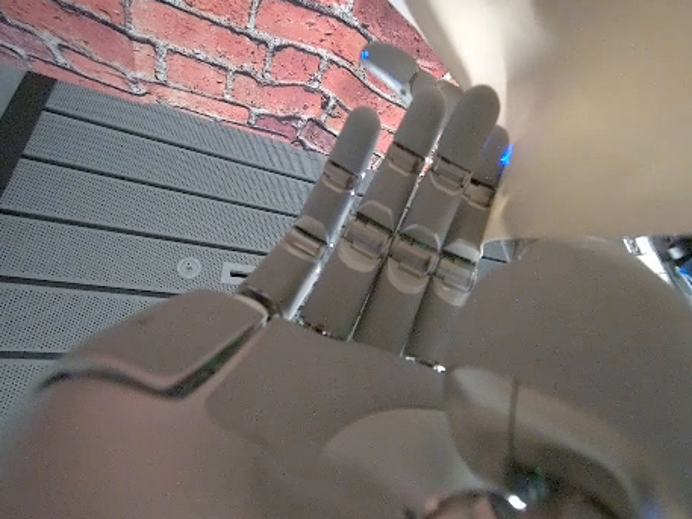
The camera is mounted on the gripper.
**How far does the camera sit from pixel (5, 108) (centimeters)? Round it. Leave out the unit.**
133

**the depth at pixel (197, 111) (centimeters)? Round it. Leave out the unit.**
70

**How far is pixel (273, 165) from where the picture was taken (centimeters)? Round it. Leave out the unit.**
163

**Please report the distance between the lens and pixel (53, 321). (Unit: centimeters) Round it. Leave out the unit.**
113

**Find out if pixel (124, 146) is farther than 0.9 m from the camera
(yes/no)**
yes

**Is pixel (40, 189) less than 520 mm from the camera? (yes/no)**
no

